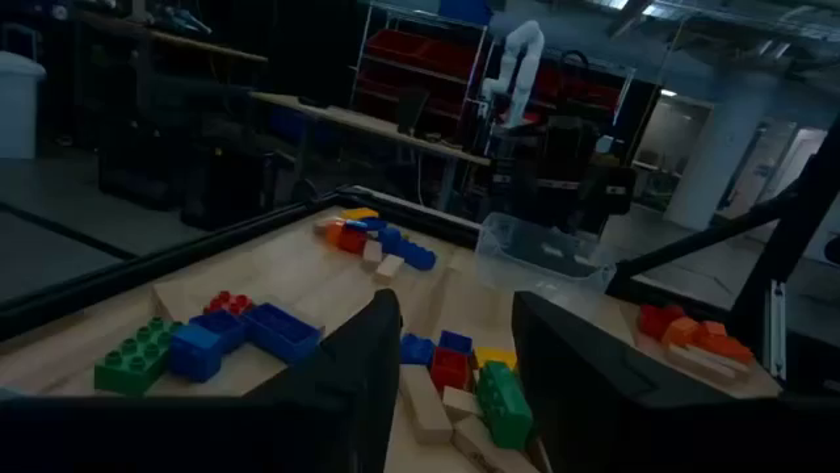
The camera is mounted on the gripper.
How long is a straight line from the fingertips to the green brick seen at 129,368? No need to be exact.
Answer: Roughly 28 centimetres.
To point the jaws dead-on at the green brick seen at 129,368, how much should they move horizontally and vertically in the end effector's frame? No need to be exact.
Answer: 21 centimetres left, 12 centimetres down.
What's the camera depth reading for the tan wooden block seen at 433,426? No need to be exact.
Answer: Roughly 32 centimetres.
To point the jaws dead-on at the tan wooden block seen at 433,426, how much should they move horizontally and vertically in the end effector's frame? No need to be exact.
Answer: 0 centimetres left, 18 centimetres down.
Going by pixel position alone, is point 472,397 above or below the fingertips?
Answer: Below.
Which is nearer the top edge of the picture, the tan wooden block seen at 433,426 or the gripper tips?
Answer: The gripper tips.
